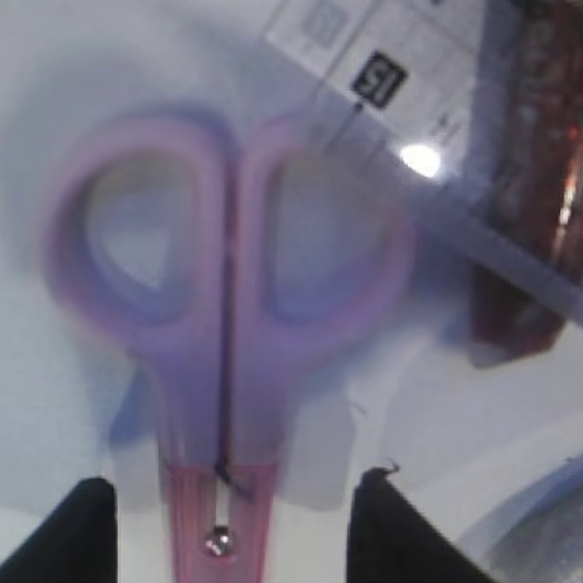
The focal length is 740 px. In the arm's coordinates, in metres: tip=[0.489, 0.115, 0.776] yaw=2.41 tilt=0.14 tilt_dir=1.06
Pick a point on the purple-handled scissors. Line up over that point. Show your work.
Purple-handled scissors: at (224, 376)
Going straight down, the gripper lands at: (234, 504)
Offset right in the image: about -0.002 m
Offset up in the image: about 0.024 m
Image right, in the arm's axes = (cos(yaw), sin(yaw)) = (cos(2.41), sin(2.41)) = (-0.744, 0.668)
Image up, in the arm's axes = (-sin(yaw), cos(yaw)) = (-0.668, -0.744)
Move = offset right * image right + offset up * image up = -0.002 * (-0.744, 0.668) + 0.024 * (-0.668, -0.744) = (-0.015, -0.019) m
Goal = tip + move = (0.489, 0.115) + (-0.015, -0.019) = (0.474, 0.096) m
Length of the move = sqrt((-0.015)^2 + (-0.019)^2) = 0.024 m
Lined up already (within 0.02 m)? 0.024 >= 0.02, so no
